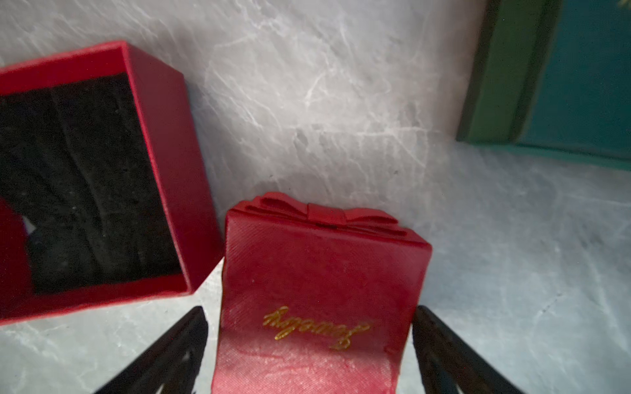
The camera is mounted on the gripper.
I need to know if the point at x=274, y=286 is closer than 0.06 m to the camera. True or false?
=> False
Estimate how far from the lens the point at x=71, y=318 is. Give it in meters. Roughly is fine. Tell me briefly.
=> The point at x=71, y=318 has a depth from the camera of 0.12 m.
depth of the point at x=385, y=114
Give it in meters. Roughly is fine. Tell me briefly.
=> The z-distance from the camera to the point at x=385, y=114 is 0.10 m.
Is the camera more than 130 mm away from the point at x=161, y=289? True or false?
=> False
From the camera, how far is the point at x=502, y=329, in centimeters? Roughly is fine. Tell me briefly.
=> In this image, the depth of the point at x=502, y=329 is roughly 12 cm.
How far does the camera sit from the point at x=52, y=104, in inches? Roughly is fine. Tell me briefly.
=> From where the picture was taken, the point at x=52, y=104 is about 3 in away.
